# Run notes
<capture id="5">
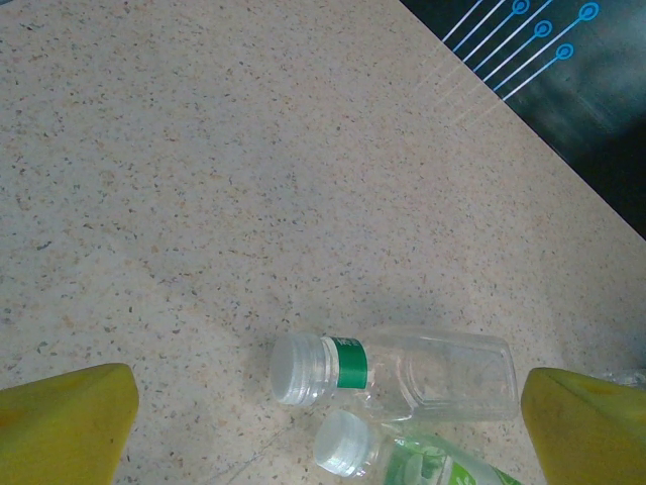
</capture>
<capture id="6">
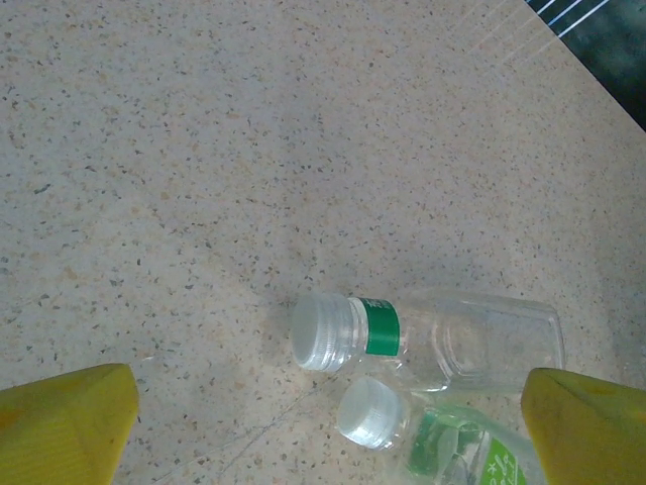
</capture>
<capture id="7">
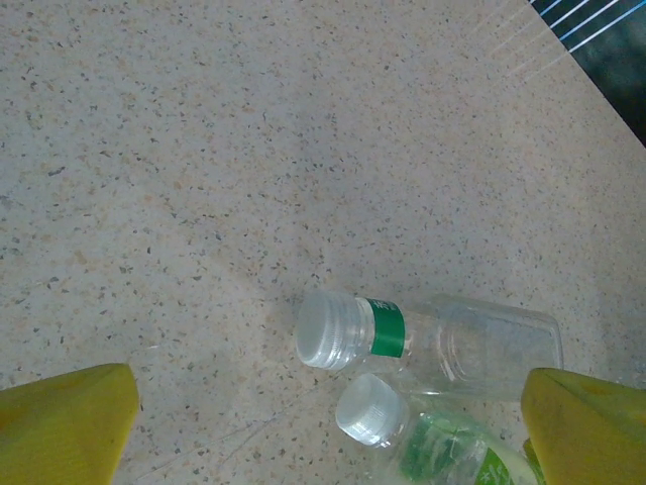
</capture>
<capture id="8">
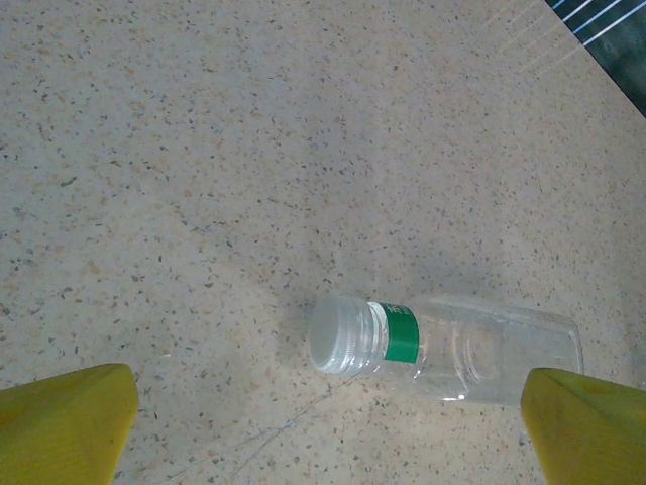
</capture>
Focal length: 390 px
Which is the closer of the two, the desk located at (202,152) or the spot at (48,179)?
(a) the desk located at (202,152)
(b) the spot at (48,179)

(b)

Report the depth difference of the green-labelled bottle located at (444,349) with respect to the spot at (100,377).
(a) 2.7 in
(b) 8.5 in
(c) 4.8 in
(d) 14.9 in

(c)

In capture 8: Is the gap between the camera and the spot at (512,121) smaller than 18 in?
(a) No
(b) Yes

(b)

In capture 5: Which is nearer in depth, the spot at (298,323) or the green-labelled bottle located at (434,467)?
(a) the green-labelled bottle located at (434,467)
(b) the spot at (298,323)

(a)

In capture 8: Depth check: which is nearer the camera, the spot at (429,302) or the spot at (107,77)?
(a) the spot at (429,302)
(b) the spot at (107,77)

(b)

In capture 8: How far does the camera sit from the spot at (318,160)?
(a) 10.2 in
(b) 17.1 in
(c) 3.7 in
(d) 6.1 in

(a)

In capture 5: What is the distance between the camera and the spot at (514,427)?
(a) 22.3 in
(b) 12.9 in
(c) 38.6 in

(b)

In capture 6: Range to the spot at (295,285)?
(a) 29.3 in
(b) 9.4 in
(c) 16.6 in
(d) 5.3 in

(b)

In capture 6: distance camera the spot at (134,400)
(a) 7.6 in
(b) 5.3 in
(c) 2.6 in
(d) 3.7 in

(d)

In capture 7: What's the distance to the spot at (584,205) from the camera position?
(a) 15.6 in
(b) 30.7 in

(a)

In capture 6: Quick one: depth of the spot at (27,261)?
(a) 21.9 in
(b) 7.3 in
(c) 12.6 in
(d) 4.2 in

(b)

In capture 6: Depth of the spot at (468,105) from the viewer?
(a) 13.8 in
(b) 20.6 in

(a)

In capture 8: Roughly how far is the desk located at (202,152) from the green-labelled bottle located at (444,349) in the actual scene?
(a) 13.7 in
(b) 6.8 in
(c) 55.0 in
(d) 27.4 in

(b)

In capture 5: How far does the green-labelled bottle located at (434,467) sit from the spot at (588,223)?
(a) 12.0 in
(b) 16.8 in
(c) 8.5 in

(b)

